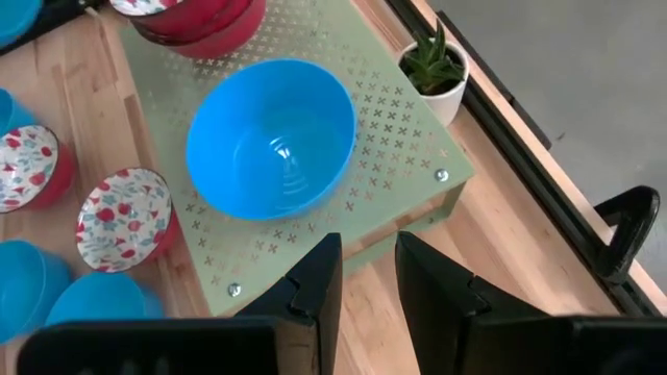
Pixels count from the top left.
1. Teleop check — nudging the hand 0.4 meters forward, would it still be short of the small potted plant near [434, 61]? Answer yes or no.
no
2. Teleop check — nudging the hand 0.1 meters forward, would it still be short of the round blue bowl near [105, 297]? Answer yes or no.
yes
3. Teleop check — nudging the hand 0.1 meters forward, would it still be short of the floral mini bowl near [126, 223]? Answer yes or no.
yes
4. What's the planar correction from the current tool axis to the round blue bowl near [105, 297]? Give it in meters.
The alignment correction needed for the round blue bowl near [105, 297] in the gripper's own frame is 0.281 meters to the left and 0.197 meters down.
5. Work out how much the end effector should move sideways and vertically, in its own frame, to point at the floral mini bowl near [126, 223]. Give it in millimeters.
Go 278 millimeters to the left and 131 millimeters down.
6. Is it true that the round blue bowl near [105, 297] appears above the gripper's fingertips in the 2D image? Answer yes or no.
No.
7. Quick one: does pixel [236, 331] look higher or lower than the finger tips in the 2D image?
In the 2D image, pixel [236, 331] appears lower than the finger tips.
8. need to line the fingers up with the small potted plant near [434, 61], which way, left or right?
The answer is right.
